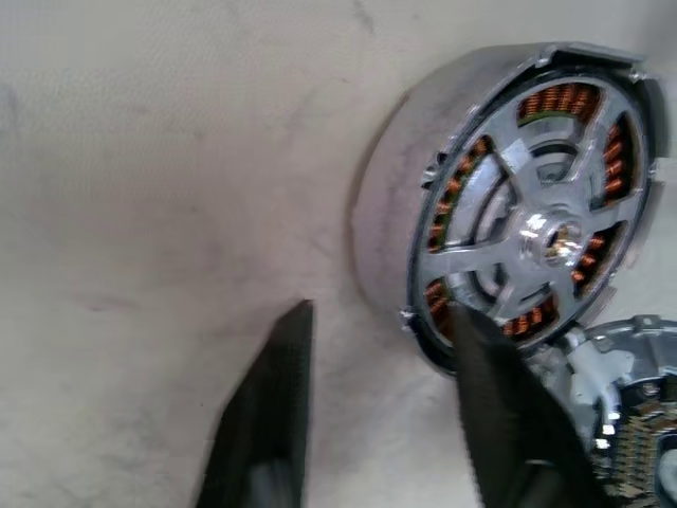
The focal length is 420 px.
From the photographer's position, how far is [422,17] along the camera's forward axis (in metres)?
0.100

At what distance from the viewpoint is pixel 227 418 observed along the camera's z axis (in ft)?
0.224

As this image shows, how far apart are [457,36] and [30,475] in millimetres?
147

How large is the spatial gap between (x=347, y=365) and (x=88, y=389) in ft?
0.222

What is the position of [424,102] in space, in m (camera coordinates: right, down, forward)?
(0.022, -0.036, 0.099)

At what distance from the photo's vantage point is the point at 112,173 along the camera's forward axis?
82mm

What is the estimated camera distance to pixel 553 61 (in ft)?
0.311

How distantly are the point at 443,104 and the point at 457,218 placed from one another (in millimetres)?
27

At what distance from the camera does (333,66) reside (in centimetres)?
9.4

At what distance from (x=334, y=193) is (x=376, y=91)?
0.086 feet

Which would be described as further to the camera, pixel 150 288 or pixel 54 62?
pixel 150 288

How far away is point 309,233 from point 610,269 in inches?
4.11

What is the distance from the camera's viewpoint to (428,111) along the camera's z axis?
0.317 ft

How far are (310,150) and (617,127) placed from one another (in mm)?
83

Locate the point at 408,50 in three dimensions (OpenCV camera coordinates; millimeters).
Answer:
(18, -49, 101)

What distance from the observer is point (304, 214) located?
10.1cm

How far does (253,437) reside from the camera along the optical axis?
0.212 ft

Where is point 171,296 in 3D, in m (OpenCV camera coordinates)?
(-0.037, 0.010, 0.095)

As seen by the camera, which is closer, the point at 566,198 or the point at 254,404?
the point at 254,404

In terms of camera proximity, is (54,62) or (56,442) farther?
(56,442)

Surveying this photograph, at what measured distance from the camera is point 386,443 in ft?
0.471
